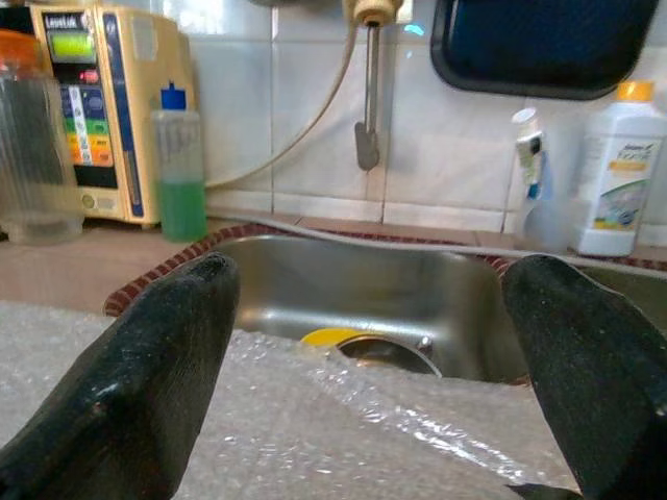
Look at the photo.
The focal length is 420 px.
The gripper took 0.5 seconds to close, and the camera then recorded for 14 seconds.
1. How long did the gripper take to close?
The gripper took 0.5 seconds to close.
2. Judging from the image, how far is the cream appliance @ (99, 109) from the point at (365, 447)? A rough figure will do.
Around 530 millimetres.
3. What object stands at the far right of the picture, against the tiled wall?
A white bottle with a yellow-orange cap
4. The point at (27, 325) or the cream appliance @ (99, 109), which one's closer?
The point at (27, 325).
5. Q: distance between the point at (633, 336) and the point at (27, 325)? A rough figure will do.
Around 391 millimetres.
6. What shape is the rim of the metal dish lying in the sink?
Round
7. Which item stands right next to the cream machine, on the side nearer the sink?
A clear bottle with a blue cap and green liquid is next to the cream machine.
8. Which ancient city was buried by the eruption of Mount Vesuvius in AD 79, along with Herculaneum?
Pompeii
